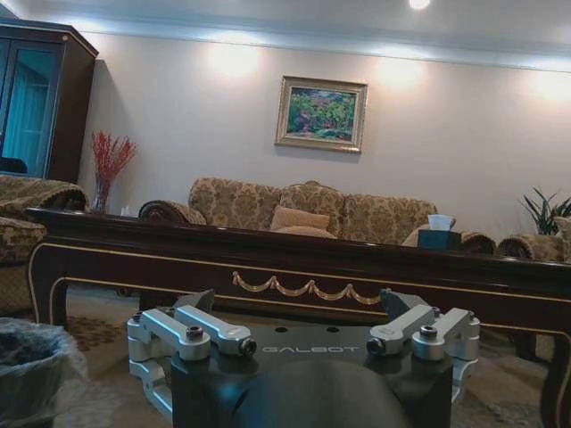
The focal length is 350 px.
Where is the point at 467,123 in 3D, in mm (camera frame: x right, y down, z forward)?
(1736, -892, 3277)

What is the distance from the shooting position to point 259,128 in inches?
130.69

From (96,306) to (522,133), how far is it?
12.382ft

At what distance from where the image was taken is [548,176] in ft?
10.577

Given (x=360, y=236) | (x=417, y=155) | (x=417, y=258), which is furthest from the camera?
(x=417, y=155)

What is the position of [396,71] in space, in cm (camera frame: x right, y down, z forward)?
(108.5, -140.1, 333.3)

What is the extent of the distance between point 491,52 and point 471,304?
328.0cm

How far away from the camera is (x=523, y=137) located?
3.257 meters

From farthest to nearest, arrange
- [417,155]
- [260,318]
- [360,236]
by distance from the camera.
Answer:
[417,155] → [360,236] → [260,318]

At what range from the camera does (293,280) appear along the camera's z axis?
3.370 feet

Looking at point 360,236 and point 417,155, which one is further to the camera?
point 417,155

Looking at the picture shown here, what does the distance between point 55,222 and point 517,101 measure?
12.568 ft

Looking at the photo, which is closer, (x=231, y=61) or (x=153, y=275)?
(x=153, y=275)

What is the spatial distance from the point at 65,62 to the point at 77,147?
2.396 ft

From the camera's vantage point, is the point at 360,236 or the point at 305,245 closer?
the point at 305,245

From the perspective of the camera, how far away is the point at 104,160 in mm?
3134

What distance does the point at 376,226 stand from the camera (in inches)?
112.60

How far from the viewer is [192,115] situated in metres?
3.343

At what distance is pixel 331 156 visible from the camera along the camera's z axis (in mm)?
3285

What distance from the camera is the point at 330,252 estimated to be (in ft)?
3.328

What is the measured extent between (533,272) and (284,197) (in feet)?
7.030

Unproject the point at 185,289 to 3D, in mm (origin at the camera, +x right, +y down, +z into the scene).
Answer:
(-286, 208, 1029)

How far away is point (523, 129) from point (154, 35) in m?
3.640
